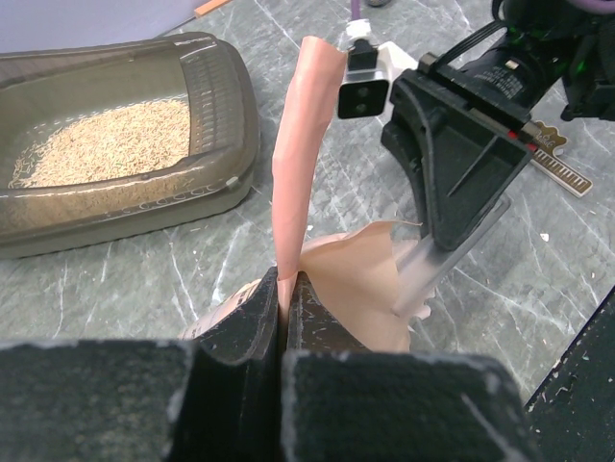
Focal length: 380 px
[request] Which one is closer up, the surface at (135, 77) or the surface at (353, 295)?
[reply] The surface at (353, 295)
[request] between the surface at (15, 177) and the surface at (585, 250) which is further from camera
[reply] The surface at (15, 177)
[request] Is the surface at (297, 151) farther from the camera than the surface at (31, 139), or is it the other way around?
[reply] The surface at (31, 139)
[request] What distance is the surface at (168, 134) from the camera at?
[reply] 49.2 cm
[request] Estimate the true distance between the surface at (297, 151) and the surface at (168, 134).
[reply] 44.4 cm
